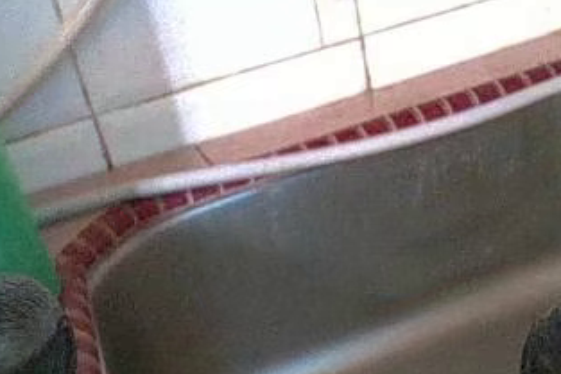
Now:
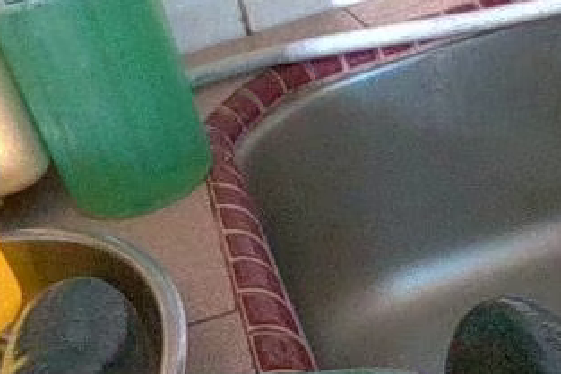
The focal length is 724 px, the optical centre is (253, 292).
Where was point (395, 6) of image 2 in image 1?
[237, 145]
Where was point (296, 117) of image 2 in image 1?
[145, 245]
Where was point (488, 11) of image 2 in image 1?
[311, 152]
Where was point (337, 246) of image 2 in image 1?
[190, 358]
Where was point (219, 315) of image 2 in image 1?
out of view
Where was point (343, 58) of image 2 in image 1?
[188, 192]
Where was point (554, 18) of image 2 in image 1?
[364, 159]
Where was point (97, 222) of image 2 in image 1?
out of view
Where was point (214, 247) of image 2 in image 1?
hidden
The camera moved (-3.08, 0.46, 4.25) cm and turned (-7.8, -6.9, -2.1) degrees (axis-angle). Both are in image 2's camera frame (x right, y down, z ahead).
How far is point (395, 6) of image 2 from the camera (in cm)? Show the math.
Same point in image 1: (237, 145)
Lens distortion: small
Corrected for the turn = (237, 145) rotated by (7.8, 6.9, 2.1) degrees = (333, 39)
Disparity in x = 333 - 395 = -62 px
Pixels from centre = 333 - 253 = 80 px
Depth = (focal length × move right - pixels from centre × move ahead) / disparity = (724 × (-3.08) - 80 × 4.25) / (-62) = (-2229.92 - 340) / (-62) = -2569.92 / (-62) = 41.5 cm
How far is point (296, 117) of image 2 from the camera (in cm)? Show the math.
Same point in image 1: (145, 245)
Lens distortion: small
Corrected for the turn = (145, 245) rotated by (7.8, 6.9, 2.1) degrees = (236, 143)
Disparity in x = 236 - 296 = -60 px
Pixels from centre = 236 - 253 = -17 px
Depth = (focal length × move right - pixels from centre × move ahead) / disparity = (724 × (-3.08) - (-17) × 4.25) / (-60) = (-2229.92 - (-72.25)) / (-60) = -2157.67 / (-60) = 36.0 cm
